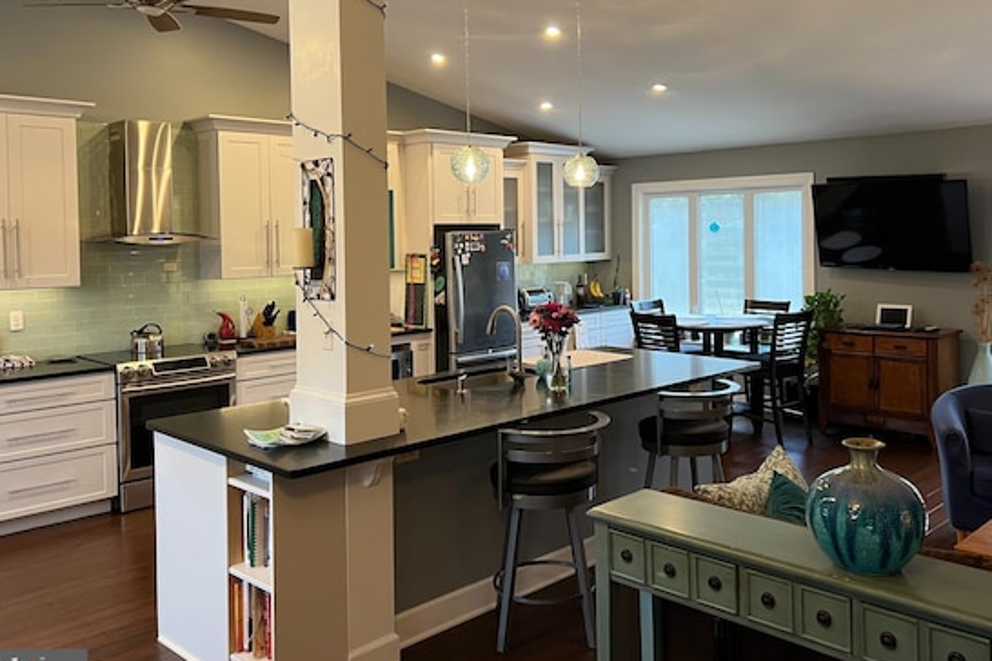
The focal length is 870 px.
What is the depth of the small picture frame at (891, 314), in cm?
673.0
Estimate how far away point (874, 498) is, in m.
1.727
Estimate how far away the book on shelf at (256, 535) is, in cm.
305.1
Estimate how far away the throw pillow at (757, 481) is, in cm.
264.6
